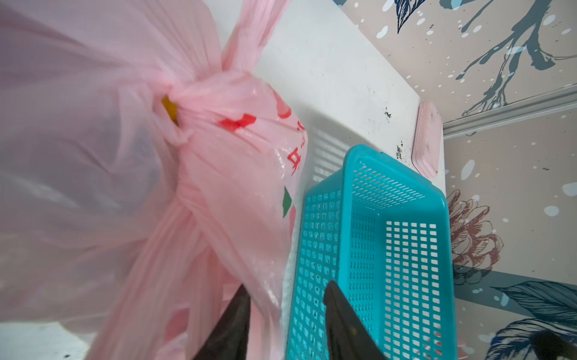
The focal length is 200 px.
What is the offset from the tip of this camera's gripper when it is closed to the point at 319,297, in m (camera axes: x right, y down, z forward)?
(0.035, 0.071, 0.122)

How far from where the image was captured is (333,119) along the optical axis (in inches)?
14.26

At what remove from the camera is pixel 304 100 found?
326mm

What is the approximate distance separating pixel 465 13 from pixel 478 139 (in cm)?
40.1

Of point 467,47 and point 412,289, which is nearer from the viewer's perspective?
point 412,289

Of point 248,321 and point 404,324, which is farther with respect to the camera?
point 404,324

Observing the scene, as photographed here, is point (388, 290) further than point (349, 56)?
No

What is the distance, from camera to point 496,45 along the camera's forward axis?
459 millimetres

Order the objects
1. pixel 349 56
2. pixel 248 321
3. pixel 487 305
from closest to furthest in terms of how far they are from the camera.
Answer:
pixel 248 321
pixel 349 56
pixel 487 305

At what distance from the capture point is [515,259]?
517 millimetres

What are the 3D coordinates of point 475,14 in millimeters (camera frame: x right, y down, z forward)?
(384, -308, 414)

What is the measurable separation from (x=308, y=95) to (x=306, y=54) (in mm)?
69

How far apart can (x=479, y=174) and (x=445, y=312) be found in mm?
515

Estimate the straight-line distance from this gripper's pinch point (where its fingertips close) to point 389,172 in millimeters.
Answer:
219

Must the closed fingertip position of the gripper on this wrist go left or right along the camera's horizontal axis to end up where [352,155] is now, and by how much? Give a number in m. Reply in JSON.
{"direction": "right", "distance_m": 0.067}

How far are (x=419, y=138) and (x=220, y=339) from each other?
1.996ft

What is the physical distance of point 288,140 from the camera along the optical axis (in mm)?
121

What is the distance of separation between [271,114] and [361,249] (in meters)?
0.33

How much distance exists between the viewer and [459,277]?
23.63 inches

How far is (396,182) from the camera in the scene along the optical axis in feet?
0.94

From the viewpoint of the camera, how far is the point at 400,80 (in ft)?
1.77

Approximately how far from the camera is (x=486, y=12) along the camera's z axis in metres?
0.41

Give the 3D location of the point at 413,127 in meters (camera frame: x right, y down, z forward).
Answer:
(0.344, -0.122, 0.554)

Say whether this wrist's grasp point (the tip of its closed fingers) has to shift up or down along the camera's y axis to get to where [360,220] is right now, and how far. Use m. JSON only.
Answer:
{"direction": "down", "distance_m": 0.024}

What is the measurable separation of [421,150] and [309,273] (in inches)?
17.28

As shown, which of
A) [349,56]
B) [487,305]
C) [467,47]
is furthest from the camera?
[487,305]

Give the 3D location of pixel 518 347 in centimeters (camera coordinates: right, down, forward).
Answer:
(54.3, 37.9, 47.7)
